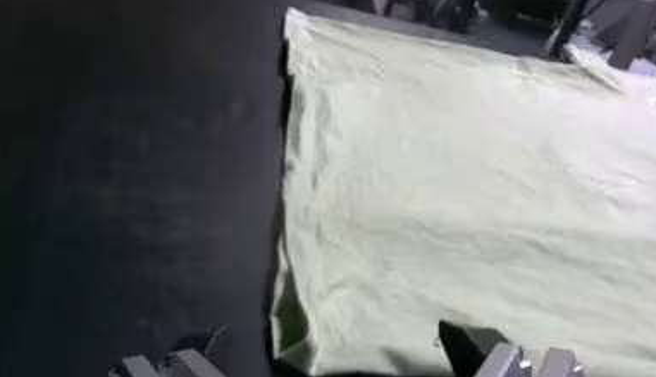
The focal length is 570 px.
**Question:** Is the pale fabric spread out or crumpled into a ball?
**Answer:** The pale fabric is spread out, with some wrinkles.

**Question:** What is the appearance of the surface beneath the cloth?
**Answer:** The surface is dark, nearly black, and appears flat.

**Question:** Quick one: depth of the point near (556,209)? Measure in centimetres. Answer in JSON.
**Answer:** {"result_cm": 39.1}

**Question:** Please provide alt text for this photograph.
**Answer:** A pale, wrinkled piece of fabric lies on a dark surface, with parts of a gripper visible along the bottom edge.

